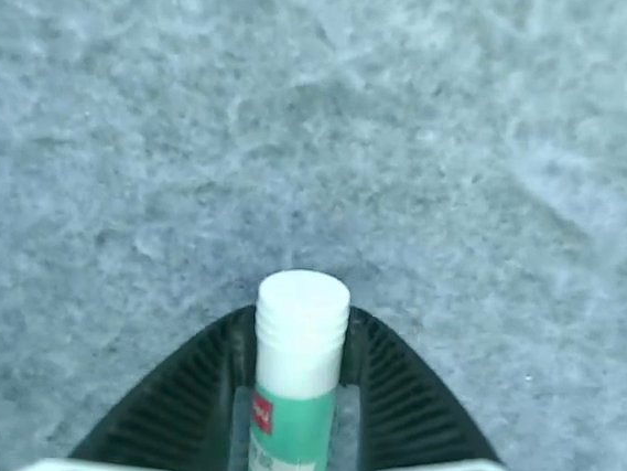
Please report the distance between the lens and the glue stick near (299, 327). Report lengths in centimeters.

Close to 10.4 centimeters.

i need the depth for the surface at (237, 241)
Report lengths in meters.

The surface at (237, 241) sits about 0.116 meters away.

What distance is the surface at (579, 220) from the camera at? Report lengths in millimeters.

About 111 millimeters from the camera.

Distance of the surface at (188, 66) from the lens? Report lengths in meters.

0.102 meters from the camera.

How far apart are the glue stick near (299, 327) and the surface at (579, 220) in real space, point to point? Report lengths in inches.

Estimated: 2.6 inches.

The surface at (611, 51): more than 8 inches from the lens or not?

No.

